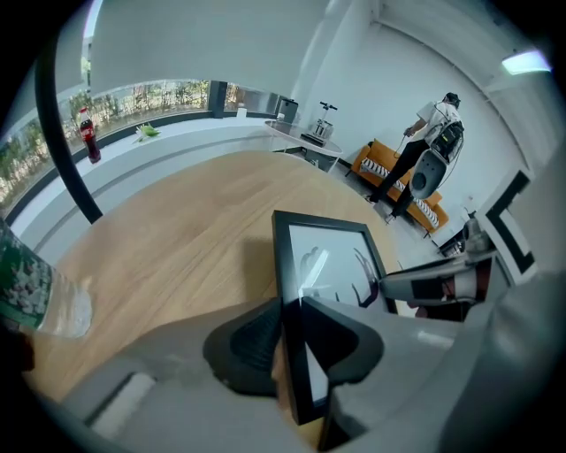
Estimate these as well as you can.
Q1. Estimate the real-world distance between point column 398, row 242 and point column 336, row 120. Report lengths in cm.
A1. 218.6 cm

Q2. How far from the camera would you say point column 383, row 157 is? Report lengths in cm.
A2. 168.3 cm

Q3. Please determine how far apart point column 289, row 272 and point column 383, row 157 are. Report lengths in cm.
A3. 248.8 cm

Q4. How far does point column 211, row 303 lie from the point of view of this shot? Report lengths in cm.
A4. 11.7 cm

